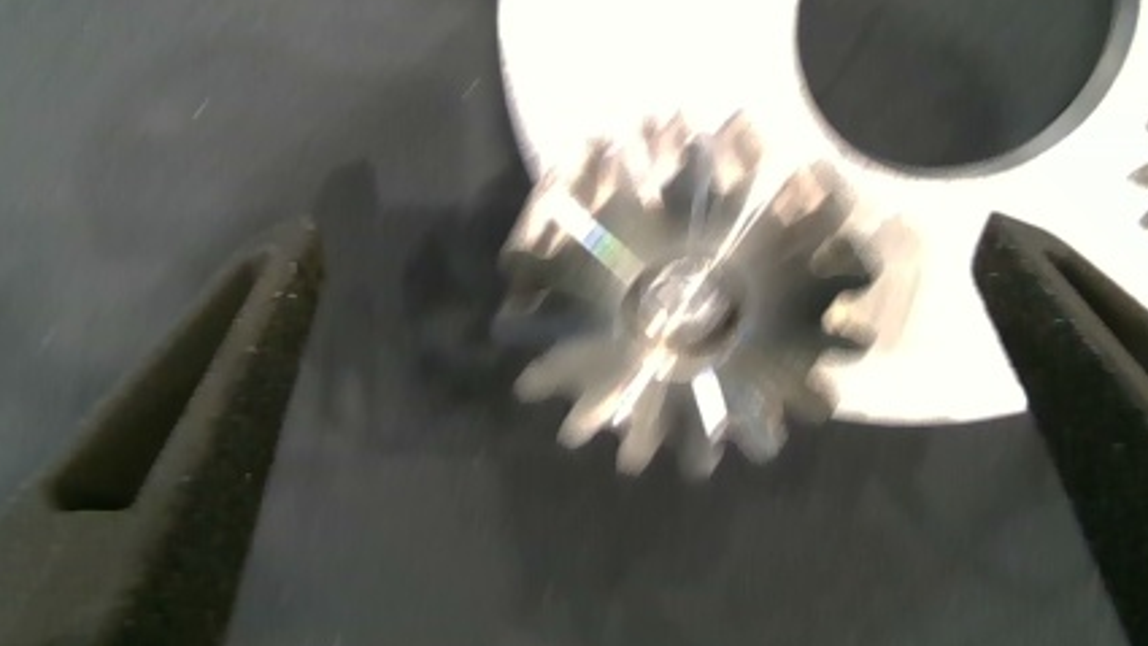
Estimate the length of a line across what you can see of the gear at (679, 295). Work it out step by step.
Real size: about 4.8 cm
Edges: (509, 295), (852, 295)
Size in pixels = 852 - 509 = 343 px
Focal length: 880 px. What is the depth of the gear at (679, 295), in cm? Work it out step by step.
Depth = focal length * real size / size in pixels = 880 * 4.8 / 343 = 12.3 cm
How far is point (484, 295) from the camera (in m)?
0.167
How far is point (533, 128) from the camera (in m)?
0.144
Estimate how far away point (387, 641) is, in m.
0.201
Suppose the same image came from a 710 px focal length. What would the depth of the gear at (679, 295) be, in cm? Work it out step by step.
Depth = focal length * real size / size in pixels = 710 * 4.8 / 343 = 9.9 cm
